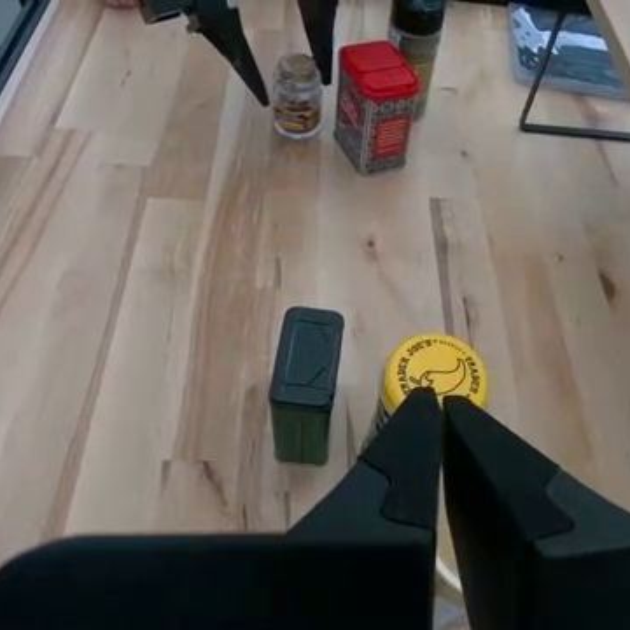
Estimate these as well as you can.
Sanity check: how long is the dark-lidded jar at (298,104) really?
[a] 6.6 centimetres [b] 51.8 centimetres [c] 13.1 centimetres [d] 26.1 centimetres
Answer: [a]
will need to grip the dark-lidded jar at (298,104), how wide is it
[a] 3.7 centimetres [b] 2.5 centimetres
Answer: [a]
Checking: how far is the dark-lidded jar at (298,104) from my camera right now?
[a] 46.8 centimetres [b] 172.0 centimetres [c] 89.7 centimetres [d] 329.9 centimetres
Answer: [a]
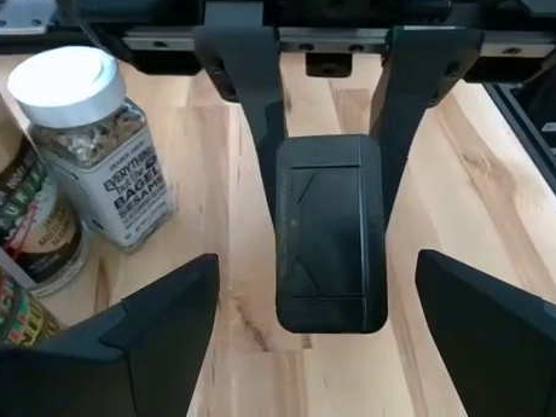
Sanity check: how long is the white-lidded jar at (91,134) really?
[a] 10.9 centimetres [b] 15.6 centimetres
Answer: [a]
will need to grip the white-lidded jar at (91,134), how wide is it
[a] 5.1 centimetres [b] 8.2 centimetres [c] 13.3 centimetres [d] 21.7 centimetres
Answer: [a]
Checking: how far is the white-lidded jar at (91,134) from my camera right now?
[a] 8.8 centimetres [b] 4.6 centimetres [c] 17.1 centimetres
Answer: [c]
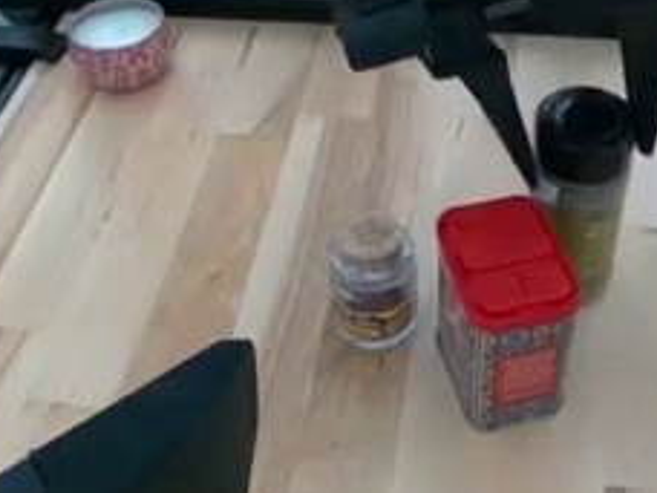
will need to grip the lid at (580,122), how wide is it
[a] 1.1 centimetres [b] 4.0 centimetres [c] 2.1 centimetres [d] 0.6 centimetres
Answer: [b]
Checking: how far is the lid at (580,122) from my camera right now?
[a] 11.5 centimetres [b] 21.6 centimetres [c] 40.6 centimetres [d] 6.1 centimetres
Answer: [c]
